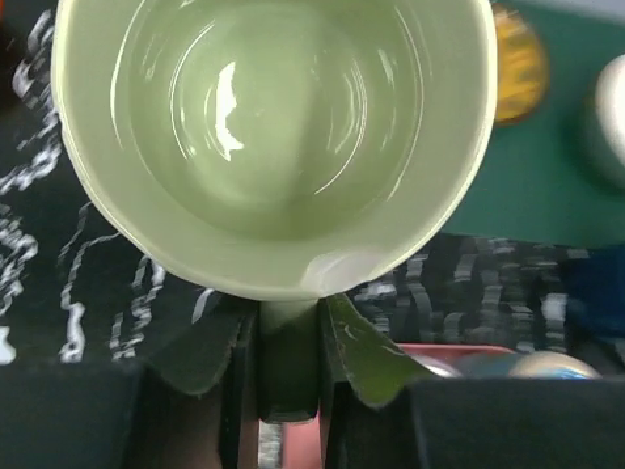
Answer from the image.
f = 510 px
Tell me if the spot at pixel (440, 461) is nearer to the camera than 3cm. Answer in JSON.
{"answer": false}
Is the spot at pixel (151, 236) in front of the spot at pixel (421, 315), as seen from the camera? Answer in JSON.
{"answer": true}
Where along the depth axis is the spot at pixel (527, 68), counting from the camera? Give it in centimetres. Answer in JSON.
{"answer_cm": 54.4}
